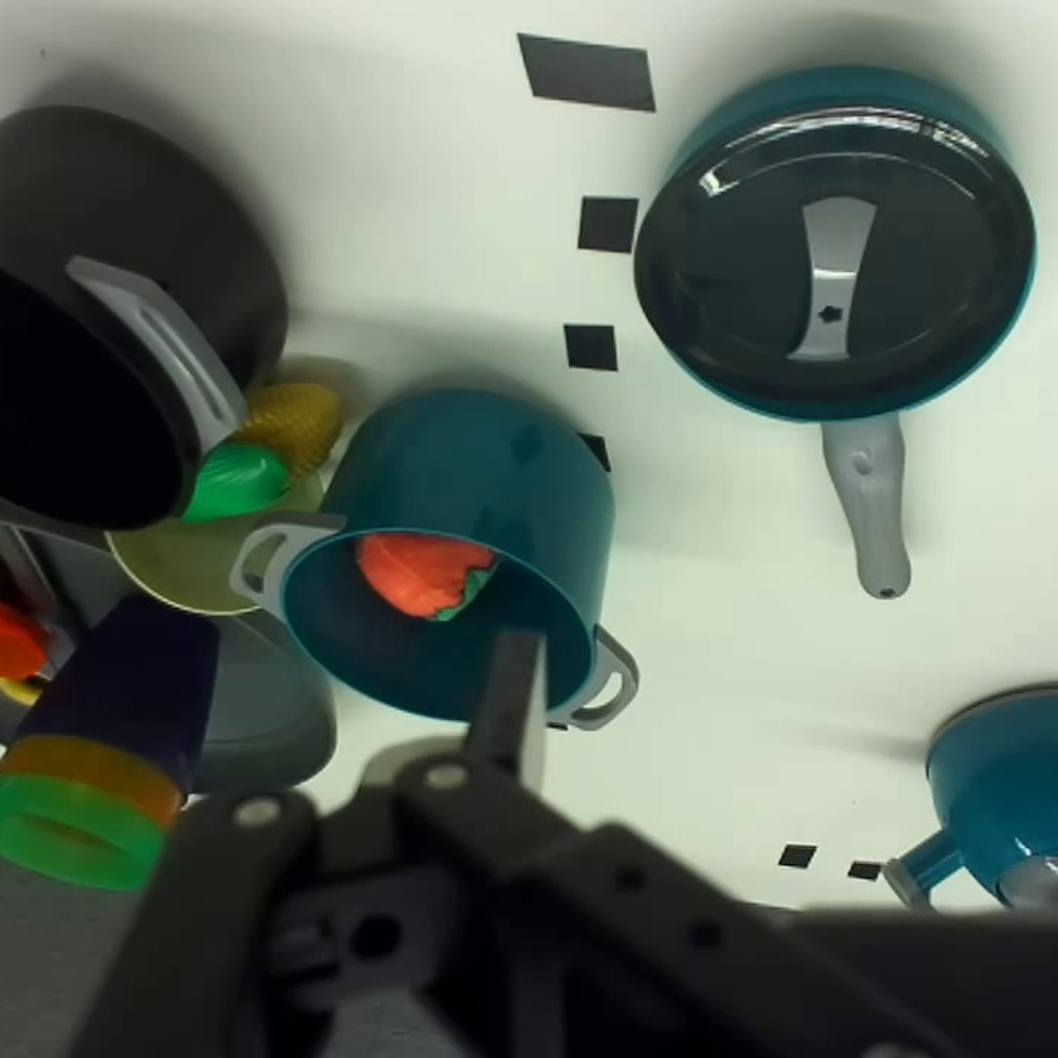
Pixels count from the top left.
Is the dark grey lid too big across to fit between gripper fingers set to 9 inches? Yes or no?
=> no
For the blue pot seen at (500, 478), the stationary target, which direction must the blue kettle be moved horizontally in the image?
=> left
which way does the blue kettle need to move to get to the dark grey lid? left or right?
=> left
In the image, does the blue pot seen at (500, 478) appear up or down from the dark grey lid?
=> down
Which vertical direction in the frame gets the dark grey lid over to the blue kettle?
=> down
